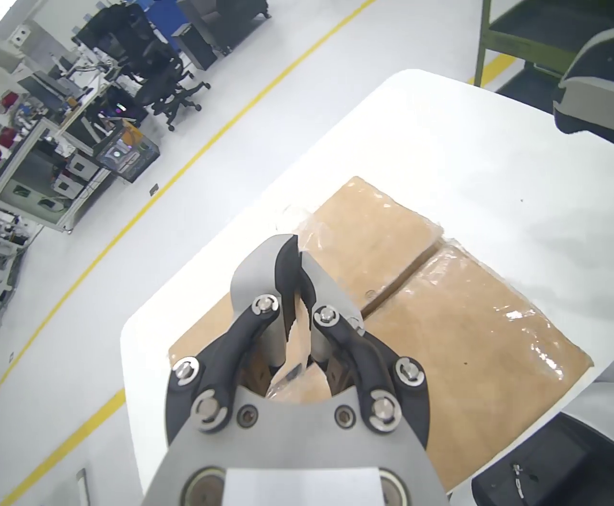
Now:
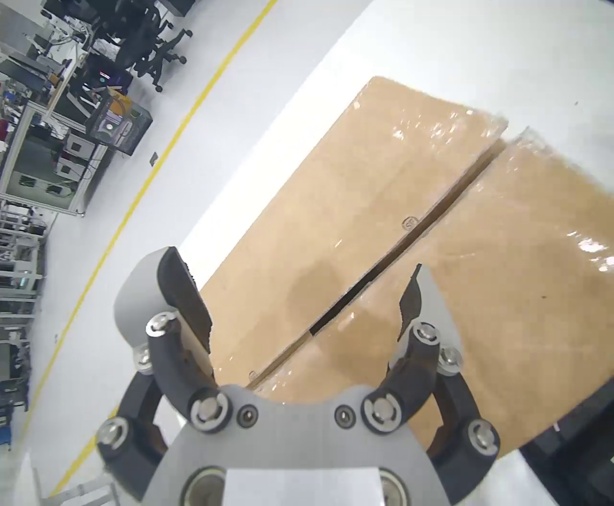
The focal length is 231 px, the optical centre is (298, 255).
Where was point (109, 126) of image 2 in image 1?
[116, 154]
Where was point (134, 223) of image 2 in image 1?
[121, 247]
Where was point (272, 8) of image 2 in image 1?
[283, 78]
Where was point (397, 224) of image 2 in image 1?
[362, 295]
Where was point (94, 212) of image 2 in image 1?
[82, 231]
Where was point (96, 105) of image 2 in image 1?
[108, 133]
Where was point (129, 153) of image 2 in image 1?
[131, 180]
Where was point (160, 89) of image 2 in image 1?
[172, 128]
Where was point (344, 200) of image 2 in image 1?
[322, 269]
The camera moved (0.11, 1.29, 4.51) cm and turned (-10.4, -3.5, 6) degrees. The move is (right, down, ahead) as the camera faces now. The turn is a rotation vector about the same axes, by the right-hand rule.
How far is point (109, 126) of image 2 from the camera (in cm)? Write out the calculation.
Same point in image 1: (116, 154)
Lens distortion: too large to triangulate
Depth by eye ≈ 212.2 cm
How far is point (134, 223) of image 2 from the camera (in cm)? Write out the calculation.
Same point in image 1: (121, 247)
Lens distortion: too large to triangulate
Depth by eye ≈ 204.7 cm
